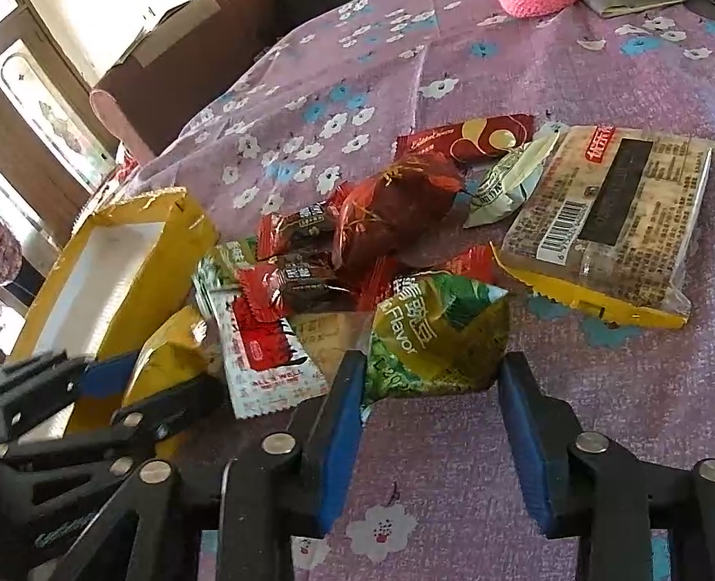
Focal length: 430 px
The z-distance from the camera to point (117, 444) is 13cm.
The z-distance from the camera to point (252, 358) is 17cm.
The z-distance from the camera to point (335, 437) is 9cm.
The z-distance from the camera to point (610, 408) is 12cm.
